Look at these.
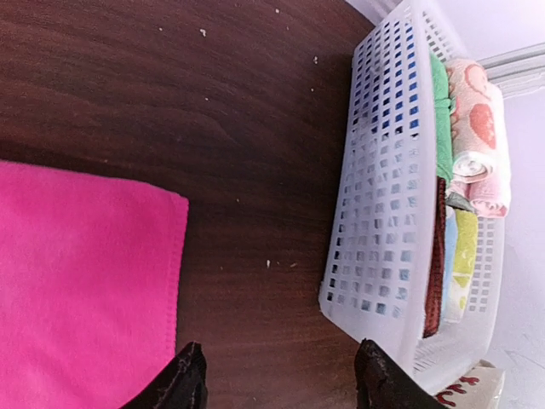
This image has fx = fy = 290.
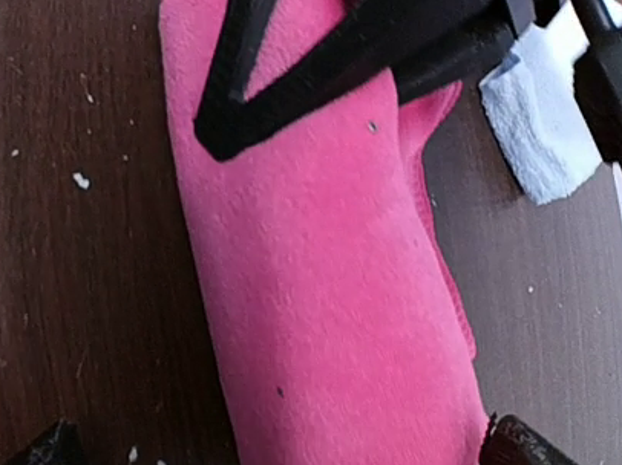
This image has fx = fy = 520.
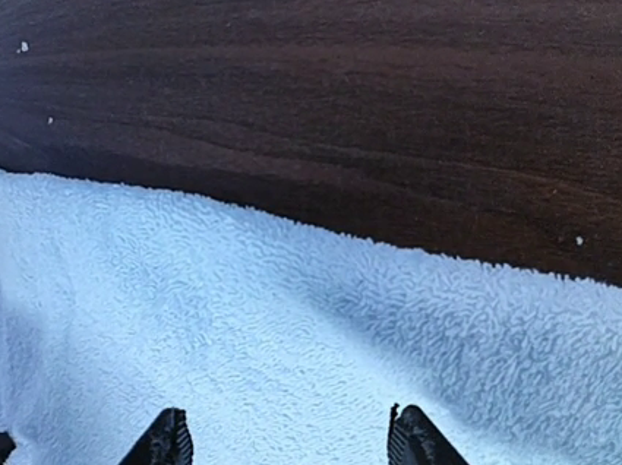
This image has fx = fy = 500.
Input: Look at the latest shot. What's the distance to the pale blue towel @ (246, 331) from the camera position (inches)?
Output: 5.3 in.
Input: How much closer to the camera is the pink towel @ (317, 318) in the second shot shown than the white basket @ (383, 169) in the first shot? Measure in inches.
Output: 3.2 in.
